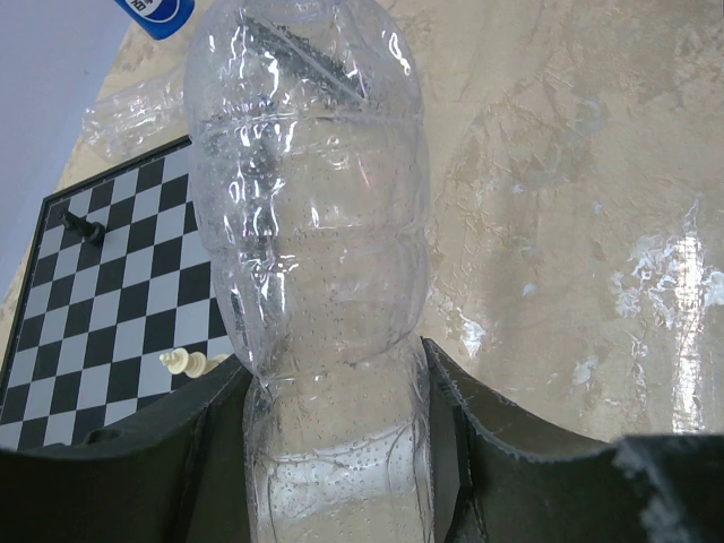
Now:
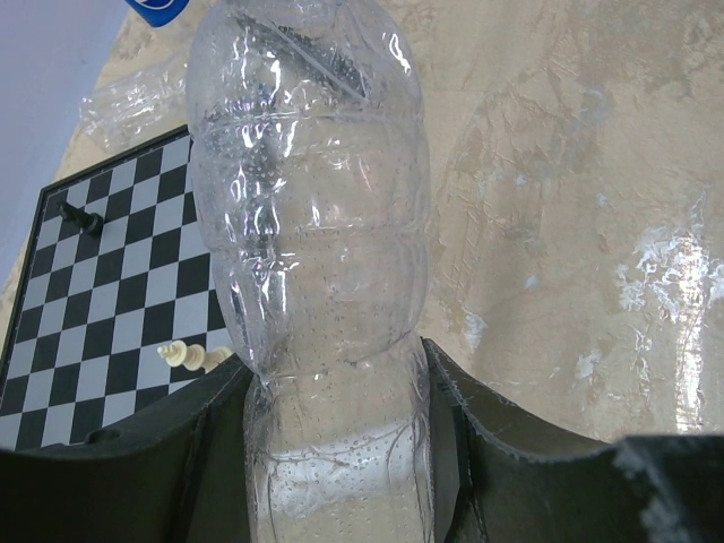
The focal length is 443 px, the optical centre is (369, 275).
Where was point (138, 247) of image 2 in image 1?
[140, 255]
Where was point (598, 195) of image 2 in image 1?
[594, 203]
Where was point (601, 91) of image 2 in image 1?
[595, 101]
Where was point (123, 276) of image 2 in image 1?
[125, 285]
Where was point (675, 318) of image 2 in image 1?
[671, 324]
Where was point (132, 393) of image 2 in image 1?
[134, 400]
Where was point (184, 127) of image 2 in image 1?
[186, 137]
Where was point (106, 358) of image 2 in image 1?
[108, 365]
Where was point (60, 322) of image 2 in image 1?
[62, 331]
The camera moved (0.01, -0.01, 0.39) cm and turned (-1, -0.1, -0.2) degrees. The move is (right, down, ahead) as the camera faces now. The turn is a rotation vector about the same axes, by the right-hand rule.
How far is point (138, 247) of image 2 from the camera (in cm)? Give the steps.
Same point in image 1: (140, 255)
Lens distortion: small
With the camera's turn undone = (140, 255) rotated by (1, 0.1, 0.2) degrees = (141, 246)
Parallax in x = 141 - 138 = 3 px, too small to triangulate
Depth ~ 41.6 cm
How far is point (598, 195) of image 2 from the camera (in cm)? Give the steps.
Same point in image 1: (594, 203)
Lens distortion: small
With the camera's turn undone = (594, 203) rotated by (1, 0.1, 0.2) degrees = (596, 196)
Parallax in x = 596 - 598 = -2 px, too small to triangulate
Depth ~ 28.6 cm
